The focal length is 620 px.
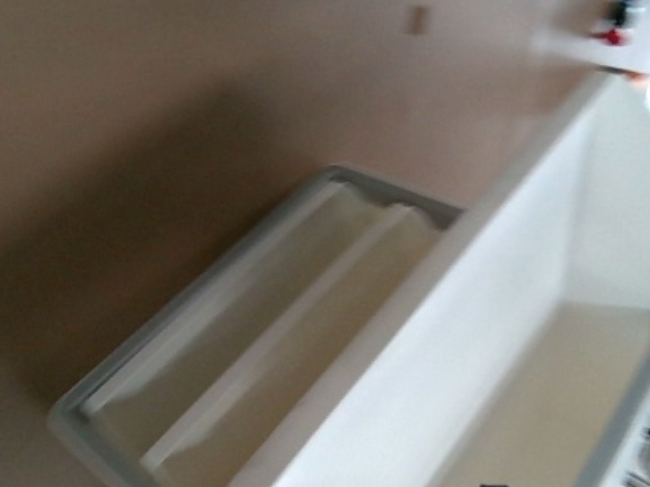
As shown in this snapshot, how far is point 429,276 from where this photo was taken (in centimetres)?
22.6

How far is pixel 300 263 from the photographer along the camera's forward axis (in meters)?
0.469

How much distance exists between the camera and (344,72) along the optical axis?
485 millimetres

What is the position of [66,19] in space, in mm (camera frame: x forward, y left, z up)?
(304, 125, 108)

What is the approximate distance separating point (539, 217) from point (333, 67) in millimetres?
233

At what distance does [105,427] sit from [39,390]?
0.148 ft

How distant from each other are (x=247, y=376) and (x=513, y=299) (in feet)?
0.558

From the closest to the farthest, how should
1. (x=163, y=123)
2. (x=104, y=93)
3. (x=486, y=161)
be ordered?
(x=104, y=93)
(x=163, y=123)
(x=486, y=161)

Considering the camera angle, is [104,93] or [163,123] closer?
[104,93]

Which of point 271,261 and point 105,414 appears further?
point 271,261

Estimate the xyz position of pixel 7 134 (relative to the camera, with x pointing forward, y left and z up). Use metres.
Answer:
(0.302, 0.153, 0.053)

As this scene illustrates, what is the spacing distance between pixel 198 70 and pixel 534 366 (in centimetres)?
28.3

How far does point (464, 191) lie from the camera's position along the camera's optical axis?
75.4 centimetres

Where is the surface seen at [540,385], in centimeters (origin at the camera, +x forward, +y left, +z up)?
(40.3, -14.3, -9.5)

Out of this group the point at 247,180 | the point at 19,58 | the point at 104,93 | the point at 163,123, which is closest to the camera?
the point at 19,58

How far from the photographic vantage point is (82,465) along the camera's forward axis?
1.375ft

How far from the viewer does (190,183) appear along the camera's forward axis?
0.405 metres

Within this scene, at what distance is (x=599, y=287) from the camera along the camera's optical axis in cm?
37.4

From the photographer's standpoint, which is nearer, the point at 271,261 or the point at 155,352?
the point at 155,352

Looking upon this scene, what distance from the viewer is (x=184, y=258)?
16.70 inches

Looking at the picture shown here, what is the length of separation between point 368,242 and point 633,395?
0.195m

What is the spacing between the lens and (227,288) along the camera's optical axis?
1.434 feet

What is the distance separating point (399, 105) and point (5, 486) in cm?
42.4
